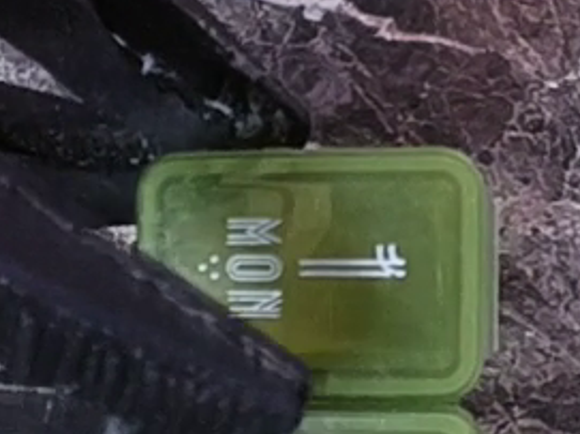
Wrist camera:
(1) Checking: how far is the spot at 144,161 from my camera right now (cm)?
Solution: 10.5 centimetres.
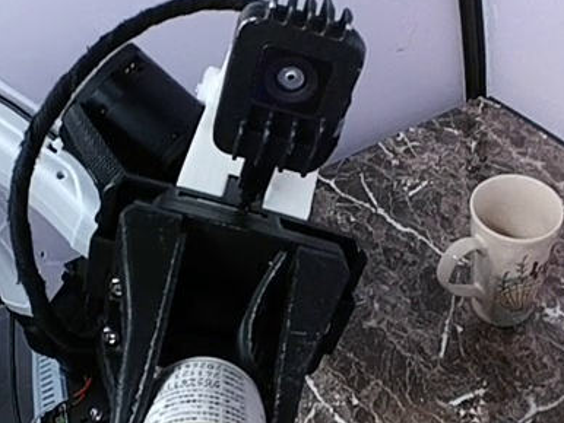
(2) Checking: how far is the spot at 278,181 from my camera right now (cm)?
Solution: 18.6 centimetres.
